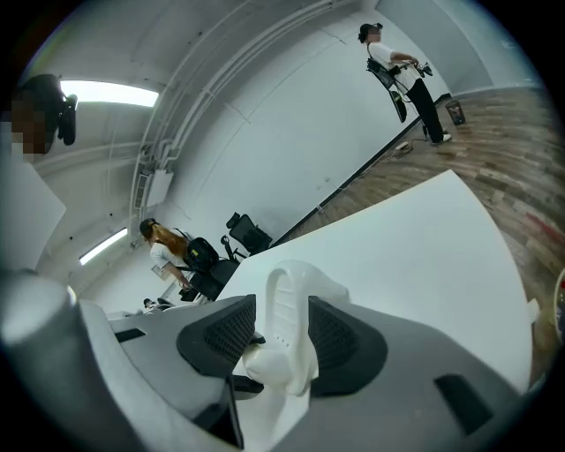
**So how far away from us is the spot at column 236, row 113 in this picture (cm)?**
It's roughly 180.2 cm from the lens.

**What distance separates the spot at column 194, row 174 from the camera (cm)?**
The depth is 233.0 cm.

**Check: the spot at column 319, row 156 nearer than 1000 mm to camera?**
no

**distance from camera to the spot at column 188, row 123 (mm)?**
About 1505 mm from the camera.

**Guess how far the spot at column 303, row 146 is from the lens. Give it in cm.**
Roughly 201.3 cm from the viewpoint.

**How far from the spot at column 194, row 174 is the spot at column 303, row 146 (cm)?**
The distance is about 218.1 cm.

